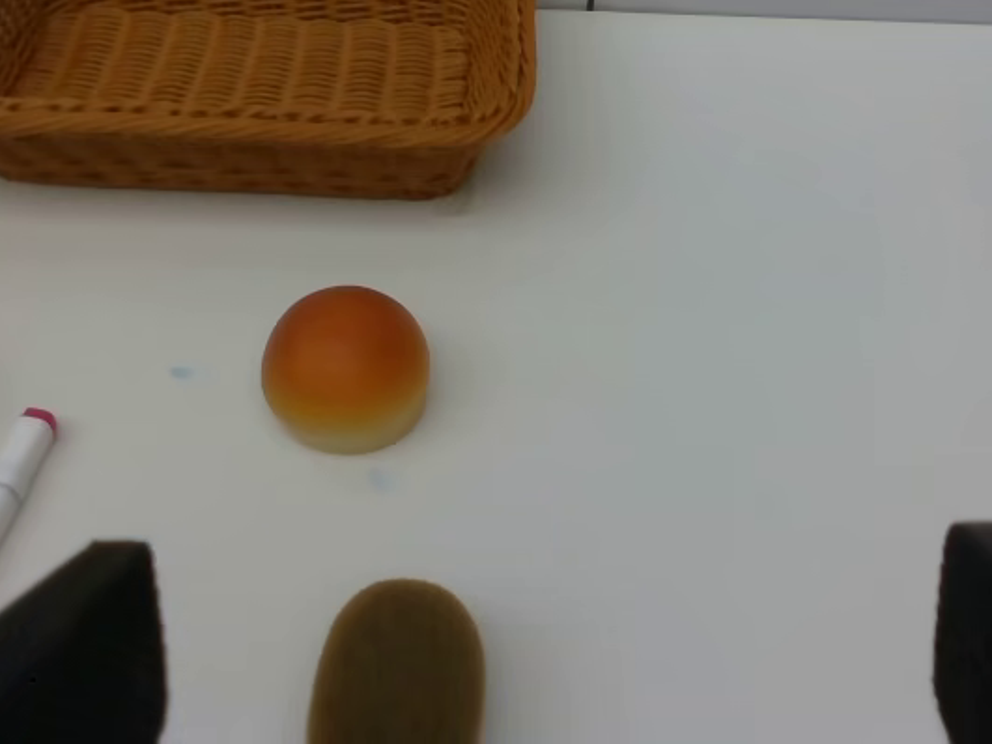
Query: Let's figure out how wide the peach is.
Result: roughly 6.5 centimetres
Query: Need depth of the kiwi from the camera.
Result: Looks like 34.7 centimetres.
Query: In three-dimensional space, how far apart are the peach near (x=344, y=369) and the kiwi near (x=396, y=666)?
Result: About 12.0 centimetres, straight-line.
